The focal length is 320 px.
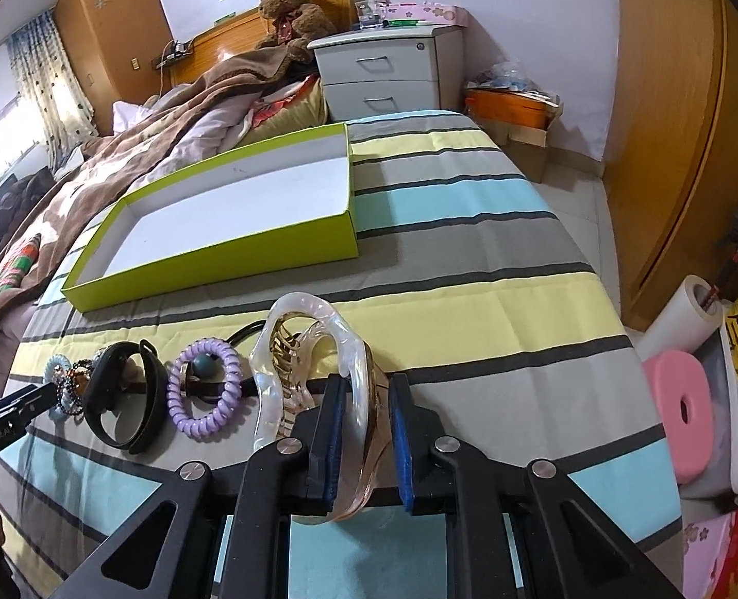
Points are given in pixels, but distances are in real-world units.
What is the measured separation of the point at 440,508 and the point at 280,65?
1243 mm

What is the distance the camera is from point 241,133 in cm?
74.8

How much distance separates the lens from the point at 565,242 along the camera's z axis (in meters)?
0.17

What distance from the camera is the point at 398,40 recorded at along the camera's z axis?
2.176ft

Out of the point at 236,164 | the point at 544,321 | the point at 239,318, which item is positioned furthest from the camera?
the point at 236,164

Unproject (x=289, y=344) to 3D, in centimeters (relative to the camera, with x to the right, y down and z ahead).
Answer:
(-3.4, 1.9, 13.1)

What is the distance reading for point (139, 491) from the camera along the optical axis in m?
0.11

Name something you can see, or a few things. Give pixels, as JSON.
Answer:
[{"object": "black band", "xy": [123, 397]}]

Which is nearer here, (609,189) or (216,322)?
(216,322)

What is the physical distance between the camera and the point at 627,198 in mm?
684

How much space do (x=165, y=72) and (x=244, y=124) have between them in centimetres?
155.7

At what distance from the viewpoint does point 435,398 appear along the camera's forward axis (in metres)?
0.13

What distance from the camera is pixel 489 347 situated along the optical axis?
0.14 metres

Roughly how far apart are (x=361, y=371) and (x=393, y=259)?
93 mm

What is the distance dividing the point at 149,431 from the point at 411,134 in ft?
1.08

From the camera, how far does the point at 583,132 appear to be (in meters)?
0.95

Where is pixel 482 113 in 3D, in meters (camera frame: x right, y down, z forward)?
(0.396, -0.650, 0.921)

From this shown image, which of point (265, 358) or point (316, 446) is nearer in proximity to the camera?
point (316, 446)
